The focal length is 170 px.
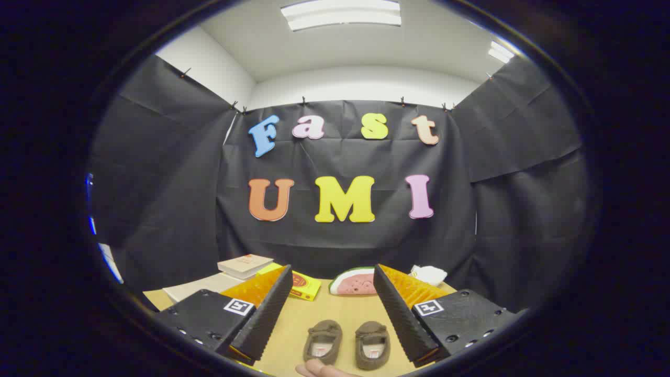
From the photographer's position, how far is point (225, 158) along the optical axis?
44.02 inches

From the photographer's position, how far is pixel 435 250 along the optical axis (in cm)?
85.1

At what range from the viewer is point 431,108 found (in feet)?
3.612

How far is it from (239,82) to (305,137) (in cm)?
149.6

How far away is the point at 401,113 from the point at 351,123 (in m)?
0.418

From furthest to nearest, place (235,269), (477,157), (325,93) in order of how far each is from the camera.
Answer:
(325,93)
(477,157)
(235,269)

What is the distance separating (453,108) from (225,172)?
6.429ft

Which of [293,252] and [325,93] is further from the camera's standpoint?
[325,93]

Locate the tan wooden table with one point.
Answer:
[314, 319]

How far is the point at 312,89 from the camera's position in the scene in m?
1.386

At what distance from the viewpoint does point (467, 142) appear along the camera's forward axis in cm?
90.8

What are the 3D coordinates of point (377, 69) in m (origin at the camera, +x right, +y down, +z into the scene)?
(0.434, -1.603, 1.398)

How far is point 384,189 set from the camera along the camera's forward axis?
0.985 meters

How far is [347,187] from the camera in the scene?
101.8cm

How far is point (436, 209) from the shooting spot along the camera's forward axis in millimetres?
913

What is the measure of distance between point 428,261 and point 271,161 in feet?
4.277

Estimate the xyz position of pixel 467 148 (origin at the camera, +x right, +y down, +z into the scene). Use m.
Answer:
(0.915, -0.350, 0.911)

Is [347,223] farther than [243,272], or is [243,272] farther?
[347,223]
